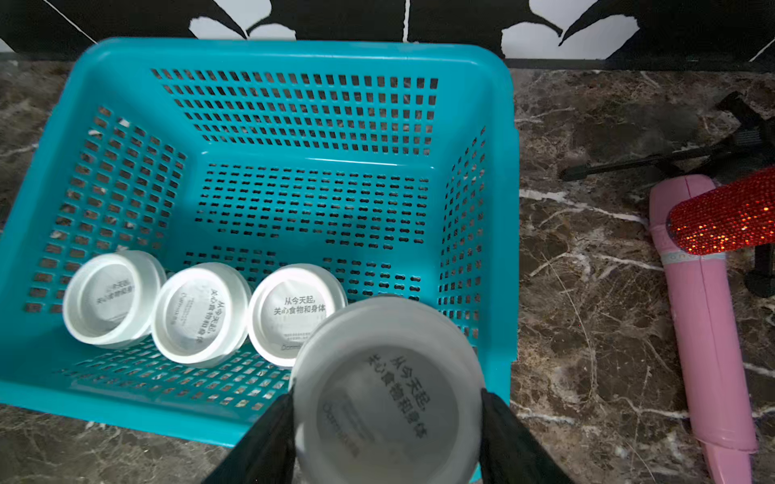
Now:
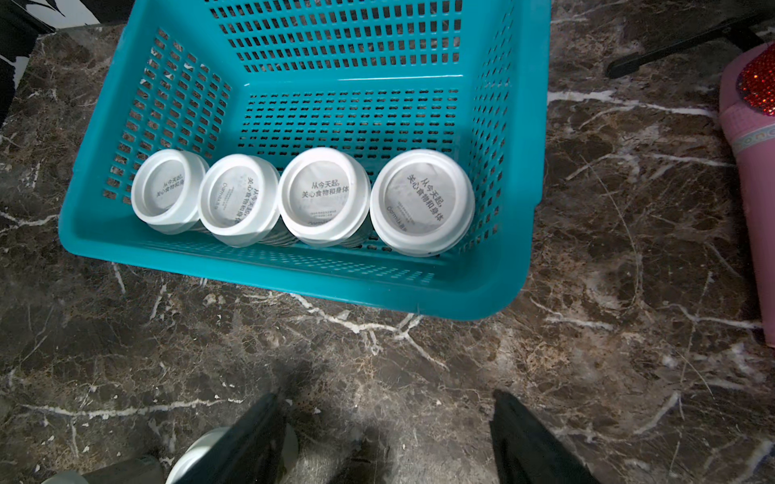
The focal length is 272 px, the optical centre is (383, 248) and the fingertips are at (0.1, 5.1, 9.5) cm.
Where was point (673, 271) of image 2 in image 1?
[621, 366]
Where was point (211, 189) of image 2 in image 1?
[168, 303]
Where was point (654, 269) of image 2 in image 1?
[605, 364]
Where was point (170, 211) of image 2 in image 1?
[116, 332]
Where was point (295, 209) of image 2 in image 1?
[266, 329]
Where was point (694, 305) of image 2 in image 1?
[638, 398]
